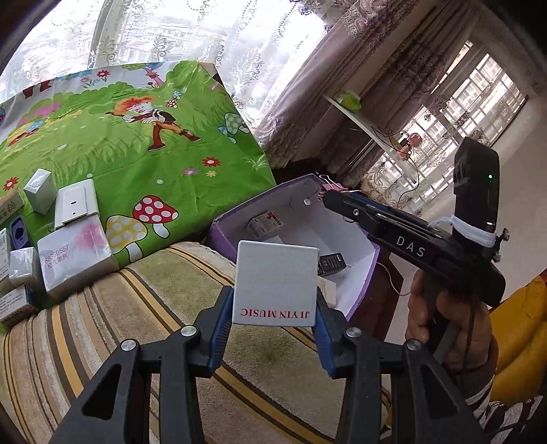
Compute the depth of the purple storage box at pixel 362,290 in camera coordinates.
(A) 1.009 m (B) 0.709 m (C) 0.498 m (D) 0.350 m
D

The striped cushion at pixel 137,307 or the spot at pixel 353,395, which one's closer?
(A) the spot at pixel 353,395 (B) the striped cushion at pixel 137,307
A

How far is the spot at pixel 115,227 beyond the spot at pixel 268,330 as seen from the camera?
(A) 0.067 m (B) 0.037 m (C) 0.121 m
A

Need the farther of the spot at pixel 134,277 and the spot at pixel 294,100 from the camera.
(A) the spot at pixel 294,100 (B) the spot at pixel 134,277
A

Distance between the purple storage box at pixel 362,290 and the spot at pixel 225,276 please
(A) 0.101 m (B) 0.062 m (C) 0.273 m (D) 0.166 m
C

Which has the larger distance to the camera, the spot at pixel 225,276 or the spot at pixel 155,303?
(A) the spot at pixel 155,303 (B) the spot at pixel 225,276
B

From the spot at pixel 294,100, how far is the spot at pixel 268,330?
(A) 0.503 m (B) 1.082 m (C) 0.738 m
B

